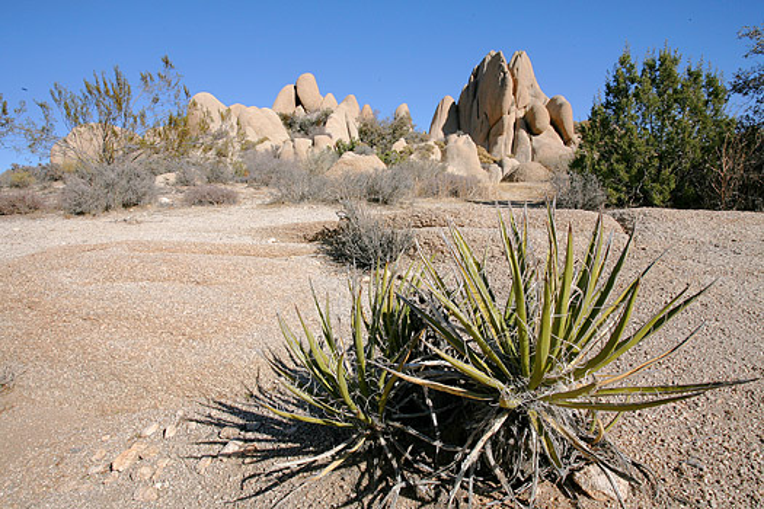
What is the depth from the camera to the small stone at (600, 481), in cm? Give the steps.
Edges: (574, 472), (627, 497)
Real size across the view ≈ 22.1 cm
Size in the image = sqrt((627 - 574)^2 + (497 - 472)^2) = 59 px
Focal length ≈ 450 px
Depth = focal length * real size / size in the image = 450 * 22.1 / 59 = 168.6 cm
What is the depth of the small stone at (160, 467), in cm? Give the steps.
Edges: (167, 457), (153, 480)
Real size across the view ≈ 12.9 cm
Size in the image = sqrt((167 - 153)^2 + (480 - 457)^2) = 27 px
Depth = focal length * real size / size in the image = 450 * 12.9 / 27 = 215.0 cm
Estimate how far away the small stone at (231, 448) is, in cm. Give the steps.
Edges: (219, 451), (243, 442)
Real size across the view ≈ 12.6 cm
Size in the image = sqrt((243 - 219)^2 + (451 - 442)^2) = 26 px
Depth = focal length * real size / size in the image = 450 * 12.6 / 26 = 218.1 cm
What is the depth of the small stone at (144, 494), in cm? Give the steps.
Edges: (133, 494), (159, 494)
Real size across the view ≈ 11.4 cm
Size in the image = 159 - 133 = 26 px
Depth = focal length * real size / size in the image = 450 * 11.4 / 26 = 197.3 cm
